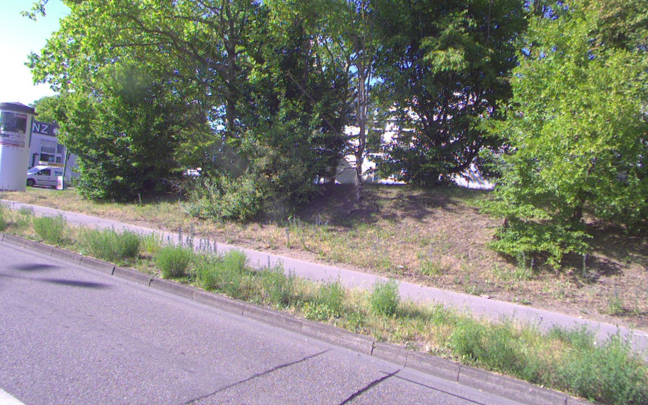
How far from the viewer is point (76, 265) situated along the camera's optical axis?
27.5 feet

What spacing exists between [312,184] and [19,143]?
14.8 m

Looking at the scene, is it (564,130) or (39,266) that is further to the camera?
(564,130)

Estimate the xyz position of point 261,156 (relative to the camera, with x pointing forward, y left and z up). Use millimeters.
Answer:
(14687, 2029, 1421)

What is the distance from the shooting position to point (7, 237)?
999cm

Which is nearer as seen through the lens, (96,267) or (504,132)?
(96,267)

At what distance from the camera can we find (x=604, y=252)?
391 inches

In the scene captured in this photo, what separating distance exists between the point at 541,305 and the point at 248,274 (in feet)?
17.5

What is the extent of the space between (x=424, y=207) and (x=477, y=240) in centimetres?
275

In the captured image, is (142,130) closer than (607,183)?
No

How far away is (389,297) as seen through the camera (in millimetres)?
6173

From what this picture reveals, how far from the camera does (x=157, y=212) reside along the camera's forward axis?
1545 centimetres

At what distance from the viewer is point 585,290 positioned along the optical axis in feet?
28.5

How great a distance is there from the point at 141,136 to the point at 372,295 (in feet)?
39.7

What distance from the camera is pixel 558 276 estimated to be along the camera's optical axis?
30.7 ft

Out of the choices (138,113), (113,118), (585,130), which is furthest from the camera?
(138,113)

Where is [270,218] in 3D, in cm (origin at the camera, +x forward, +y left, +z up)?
(1406, 168, -49)

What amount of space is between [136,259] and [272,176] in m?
6.95

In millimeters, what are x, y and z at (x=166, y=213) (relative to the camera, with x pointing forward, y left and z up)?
(15402, 5366, -372)

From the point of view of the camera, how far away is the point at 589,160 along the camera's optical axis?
27.6ft

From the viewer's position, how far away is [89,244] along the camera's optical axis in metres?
8.62

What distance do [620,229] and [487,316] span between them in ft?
21.0

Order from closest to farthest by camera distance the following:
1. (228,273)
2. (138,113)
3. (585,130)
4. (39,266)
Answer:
(228,273) → (39,266) → (585,130) → (138,113)
